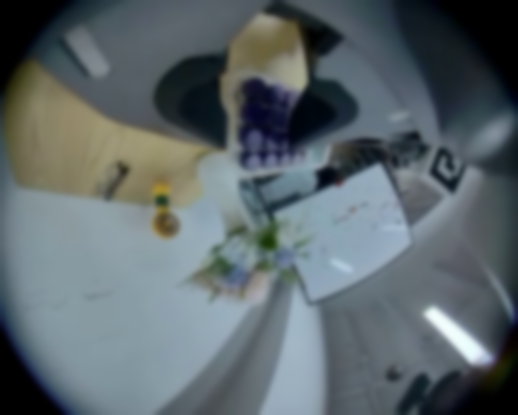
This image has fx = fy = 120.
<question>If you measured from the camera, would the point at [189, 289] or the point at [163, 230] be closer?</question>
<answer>The point at [163, 230]</answer>
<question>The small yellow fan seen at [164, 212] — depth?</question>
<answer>29.2 cm</answer>
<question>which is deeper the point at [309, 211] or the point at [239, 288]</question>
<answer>The point at [309, 211]</answer>
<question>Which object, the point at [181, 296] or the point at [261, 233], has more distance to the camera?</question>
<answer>The point at [181, 296]</answer>
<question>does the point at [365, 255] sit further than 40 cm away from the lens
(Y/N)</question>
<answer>Y</answer>
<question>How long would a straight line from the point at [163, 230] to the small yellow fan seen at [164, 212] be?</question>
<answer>5.4 cm</answer>
